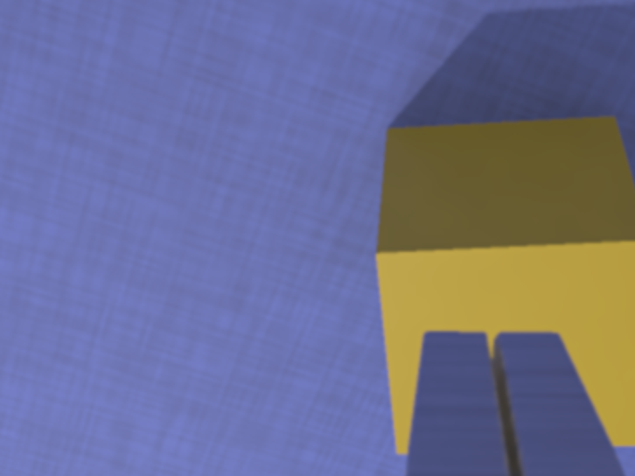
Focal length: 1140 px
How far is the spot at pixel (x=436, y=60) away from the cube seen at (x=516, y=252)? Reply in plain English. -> Estimated: 5 cm.
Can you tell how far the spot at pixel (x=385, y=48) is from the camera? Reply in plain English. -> Depth: 21 cm.
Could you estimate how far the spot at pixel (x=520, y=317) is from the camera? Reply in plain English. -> Its depth is about 18 cm.
